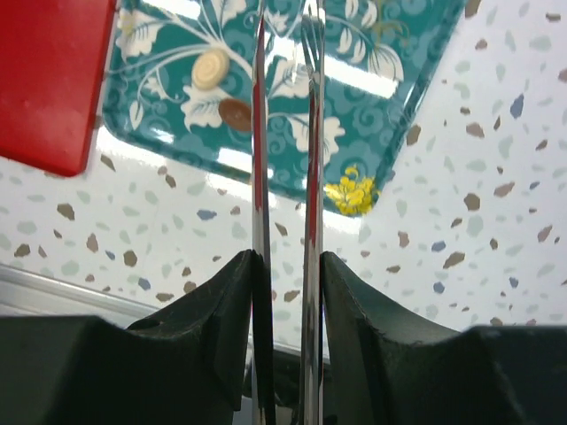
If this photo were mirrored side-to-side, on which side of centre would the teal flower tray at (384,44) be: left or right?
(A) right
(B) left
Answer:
B
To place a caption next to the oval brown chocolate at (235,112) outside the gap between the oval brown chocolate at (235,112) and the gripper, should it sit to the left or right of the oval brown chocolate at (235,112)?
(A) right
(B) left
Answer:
B
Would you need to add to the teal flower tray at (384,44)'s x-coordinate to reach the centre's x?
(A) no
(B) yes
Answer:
A
